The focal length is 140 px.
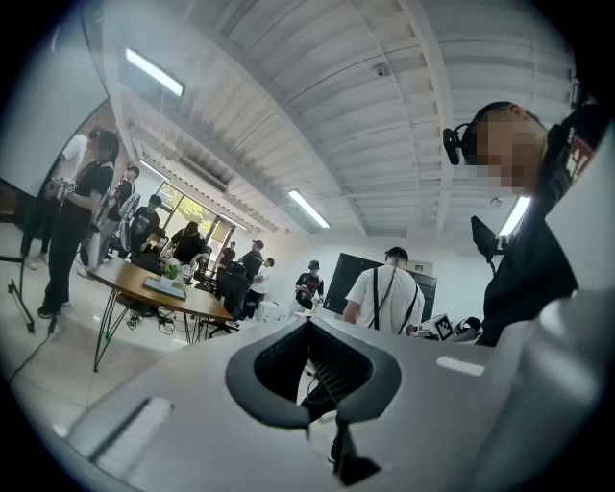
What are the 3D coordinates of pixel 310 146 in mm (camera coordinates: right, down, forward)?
(36, -1215, 1566)

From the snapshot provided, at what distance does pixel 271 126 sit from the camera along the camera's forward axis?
1.61m

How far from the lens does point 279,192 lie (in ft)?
10.52

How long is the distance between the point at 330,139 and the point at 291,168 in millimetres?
942

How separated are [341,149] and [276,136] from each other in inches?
37.41

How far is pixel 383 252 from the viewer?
9.360 feet

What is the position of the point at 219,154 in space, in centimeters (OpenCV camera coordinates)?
(-167.7, -174.3, 222.9)

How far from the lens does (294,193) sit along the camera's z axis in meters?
2.27

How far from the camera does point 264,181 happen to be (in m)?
2.92

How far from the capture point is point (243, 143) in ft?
6.60

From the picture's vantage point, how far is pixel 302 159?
2.08m

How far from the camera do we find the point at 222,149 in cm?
224.0

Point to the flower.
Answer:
(171, 272)
